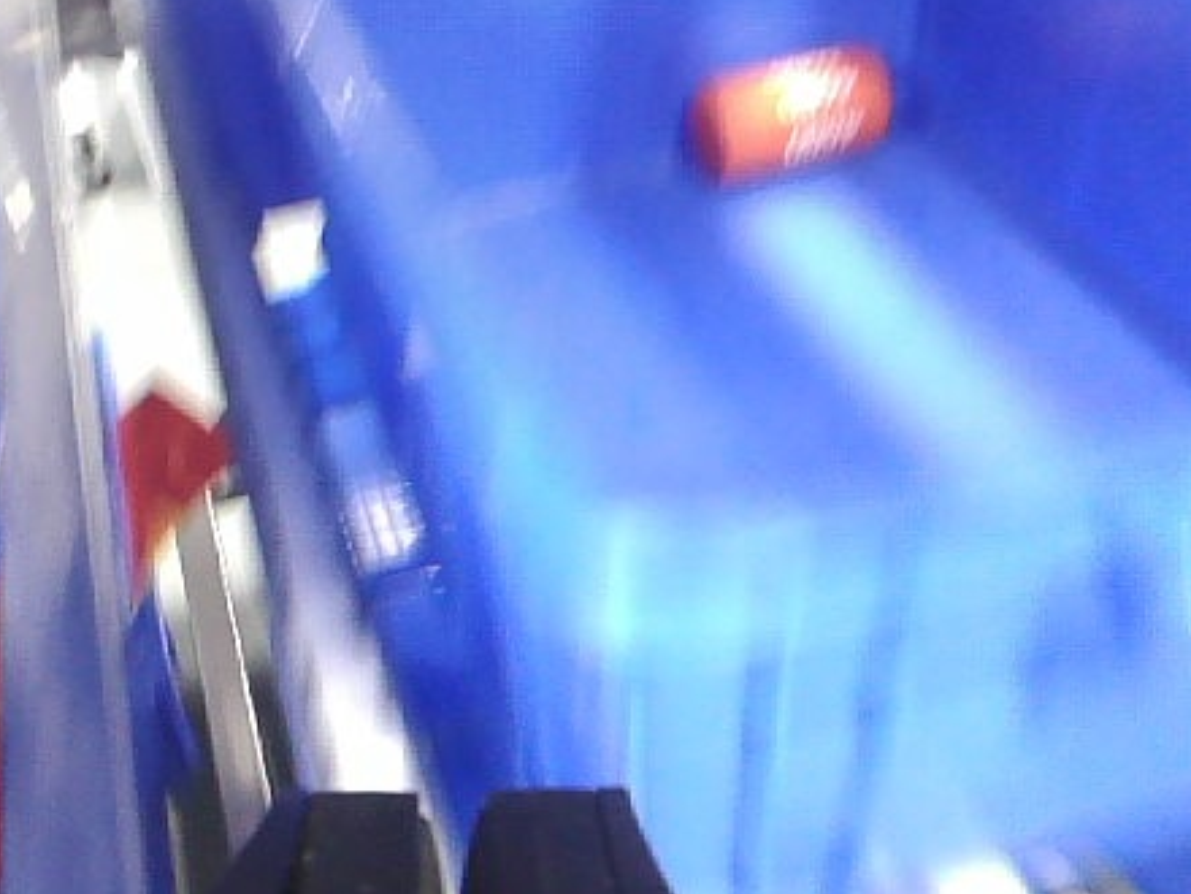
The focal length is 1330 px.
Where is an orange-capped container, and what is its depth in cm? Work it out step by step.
Pixel: (807, 107)
Edges: (695, 137), (891, 85)
Apparent size = √((891 − 695)² + (137 − 85)²) = 203 px
True size ≈ 9.5 cm
Distance = focal length × true size / apparent size = 1330 × 9.5 / 203 = 62.2 cm
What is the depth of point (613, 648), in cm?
25.0
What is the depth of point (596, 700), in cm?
25.6
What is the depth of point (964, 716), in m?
0.30
